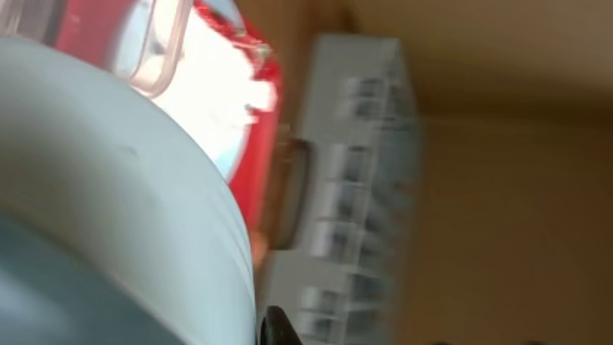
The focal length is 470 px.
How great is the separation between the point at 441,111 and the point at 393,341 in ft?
1.712

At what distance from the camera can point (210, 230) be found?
8.7 centimetres

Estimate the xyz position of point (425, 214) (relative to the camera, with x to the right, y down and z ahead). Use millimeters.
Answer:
(263, 94, 1094)

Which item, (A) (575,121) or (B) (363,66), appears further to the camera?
(A) (575,121)

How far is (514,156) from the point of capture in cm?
105.9

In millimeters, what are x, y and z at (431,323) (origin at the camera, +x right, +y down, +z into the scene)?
(264, 323, 1048)

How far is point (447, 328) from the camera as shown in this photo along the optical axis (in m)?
1.033

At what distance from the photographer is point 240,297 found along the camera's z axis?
0.087m

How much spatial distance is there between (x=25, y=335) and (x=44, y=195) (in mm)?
95

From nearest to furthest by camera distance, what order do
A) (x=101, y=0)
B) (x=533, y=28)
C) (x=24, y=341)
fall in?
(x=24, y=341) < (x=101, y=0) < (x=533, y=28)

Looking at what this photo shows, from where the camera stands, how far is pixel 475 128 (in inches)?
43.19

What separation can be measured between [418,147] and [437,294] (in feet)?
1.067

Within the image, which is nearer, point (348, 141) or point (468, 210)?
point (348, 141)

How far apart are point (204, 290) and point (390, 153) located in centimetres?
76.0

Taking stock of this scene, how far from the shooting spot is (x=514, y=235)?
1030 mm

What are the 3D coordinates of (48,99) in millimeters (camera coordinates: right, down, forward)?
(-42, -12, 73)

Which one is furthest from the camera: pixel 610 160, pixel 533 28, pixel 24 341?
pixel 610 160

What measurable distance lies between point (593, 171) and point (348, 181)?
0.642 meters

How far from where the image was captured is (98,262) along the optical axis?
0.064 metres

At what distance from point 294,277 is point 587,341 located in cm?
67.4

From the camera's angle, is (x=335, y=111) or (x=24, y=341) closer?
(x=24, y=341)

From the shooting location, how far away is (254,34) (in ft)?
1.567

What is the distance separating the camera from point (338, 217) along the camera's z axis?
614mm
